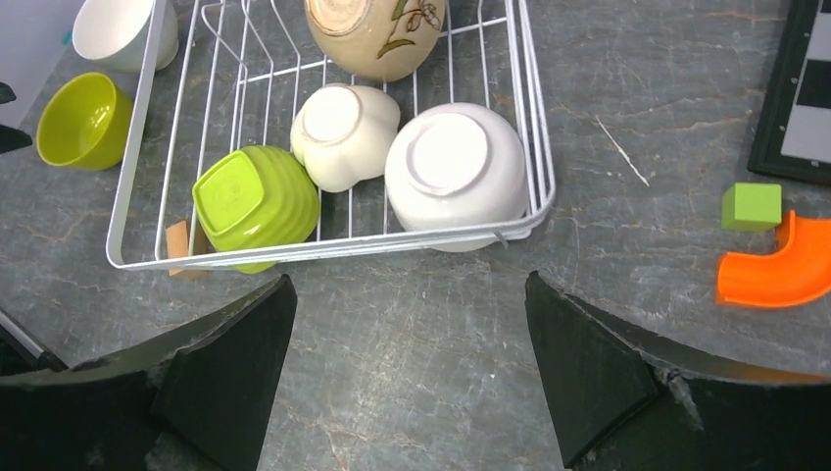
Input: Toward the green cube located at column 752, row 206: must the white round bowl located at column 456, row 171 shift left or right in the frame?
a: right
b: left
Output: a
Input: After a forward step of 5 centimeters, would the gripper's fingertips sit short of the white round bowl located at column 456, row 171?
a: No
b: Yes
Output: b
